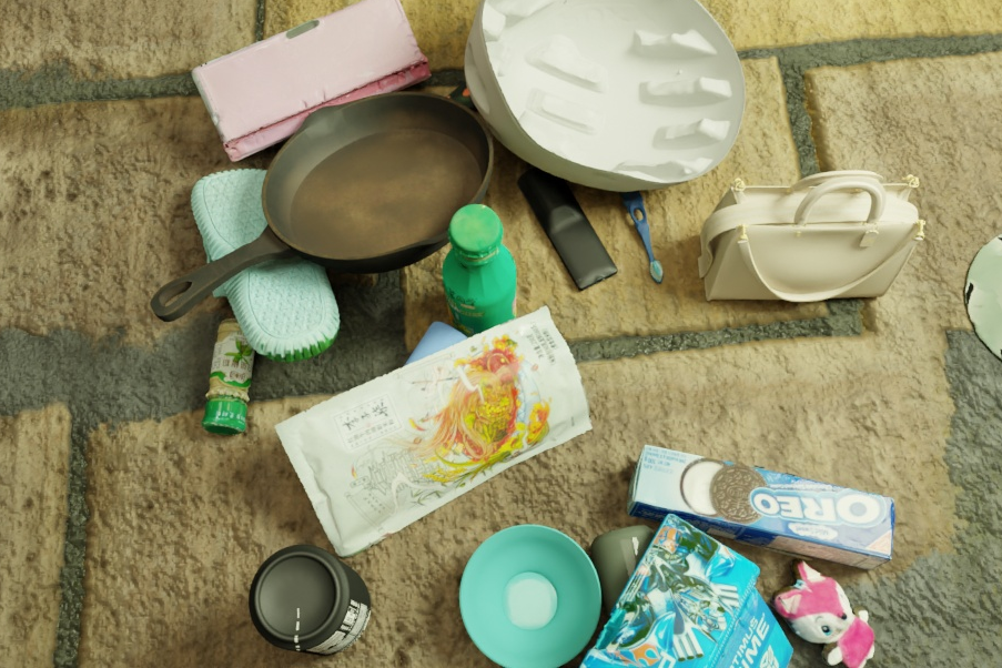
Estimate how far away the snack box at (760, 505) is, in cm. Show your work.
Endpoints: (632, 477), (894, 537)
Actual size ≈ 24.1 cm
Apparent size = √((894 - 632)² + (537 - 477)²) = 269 px
Focal length ≈ 1020 px
Distance = focal length × actual size / apparent size = 1020 × 24.1 / 269 = 91.4 cm
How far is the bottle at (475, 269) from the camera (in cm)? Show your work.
Endpoints: (462, 207), (492, 327)
Actual size ≈ 11.2 cm
Apparent size = √((492 - 462)² + (327 - 207)²) = 124 px
Distance = focal length × actual size / apparent size = 1020 × 11.2 / 124 = 92.1 cm
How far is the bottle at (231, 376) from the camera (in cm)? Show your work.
Endpoints: (234, 318), (219, 434)
Actual size ≈ 11.4 cm
Apparent size = √((234 - 219)² + (434 - 318)²) = 117 px
Distance = focal length × actual size / apparent size = 1020 × 11.4 / 117 = 99.4 cm
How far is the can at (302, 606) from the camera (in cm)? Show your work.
Endpoints: (248, 600), (370, 600)
Actual size ≈ 10.2 cm
Apparent size = 370 - 248 = 122 px
Distance = focal length × actual size / apparent size = 1020 × 10.2 / 122 = 85.3 cm
